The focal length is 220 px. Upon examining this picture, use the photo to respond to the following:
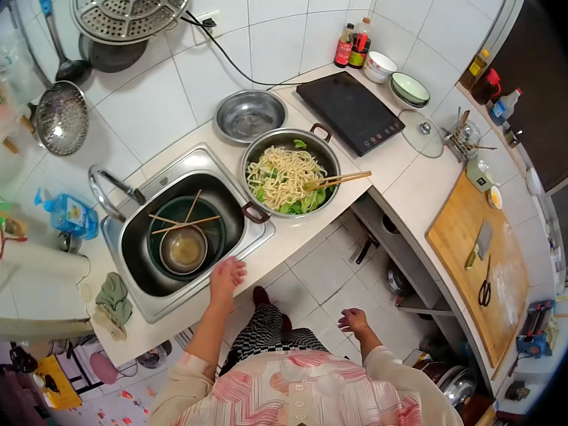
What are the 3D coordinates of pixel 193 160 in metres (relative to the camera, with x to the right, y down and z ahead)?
(-0.294, -0.169, 0.654)

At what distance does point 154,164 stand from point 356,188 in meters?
0.691

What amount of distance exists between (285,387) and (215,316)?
0.758 ft

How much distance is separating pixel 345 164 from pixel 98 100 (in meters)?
0.791

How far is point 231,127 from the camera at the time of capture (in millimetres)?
707

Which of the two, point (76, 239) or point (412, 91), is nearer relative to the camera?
point (76, 239)

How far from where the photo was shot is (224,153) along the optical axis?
0.672 m

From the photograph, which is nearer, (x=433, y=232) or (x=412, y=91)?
(x=433, y=232)

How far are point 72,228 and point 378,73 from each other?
1.327 meters

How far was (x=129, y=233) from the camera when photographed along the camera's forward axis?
0.580 m

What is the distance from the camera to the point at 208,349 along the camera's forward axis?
0.349 m

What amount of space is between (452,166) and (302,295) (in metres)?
1.066

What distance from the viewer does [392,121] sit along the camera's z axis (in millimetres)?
709

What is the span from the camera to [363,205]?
3.499ft

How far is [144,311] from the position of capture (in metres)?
0.481

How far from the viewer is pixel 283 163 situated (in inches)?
25.96

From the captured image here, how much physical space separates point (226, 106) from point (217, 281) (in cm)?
55.7

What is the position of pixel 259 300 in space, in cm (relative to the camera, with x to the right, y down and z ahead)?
(-13.2, 49.6, 116.8)

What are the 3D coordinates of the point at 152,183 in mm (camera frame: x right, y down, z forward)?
(-435, -94, 624)

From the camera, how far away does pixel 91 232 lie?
514 millimetres
